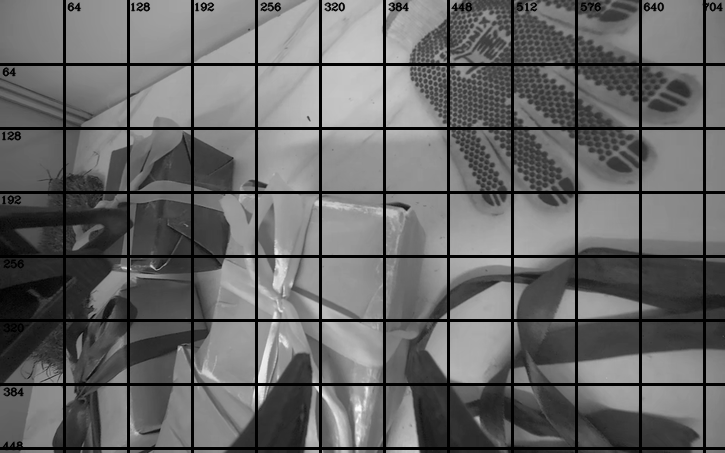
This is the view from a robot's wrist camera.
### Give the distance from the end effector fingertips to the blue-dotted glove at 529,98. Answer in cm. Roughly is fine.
20 cm

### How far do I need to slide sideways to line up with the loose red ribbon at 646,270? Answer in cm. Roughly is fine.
Right: 16 cm

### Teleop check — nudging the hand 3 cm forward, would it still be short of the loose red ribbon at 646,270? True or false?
True

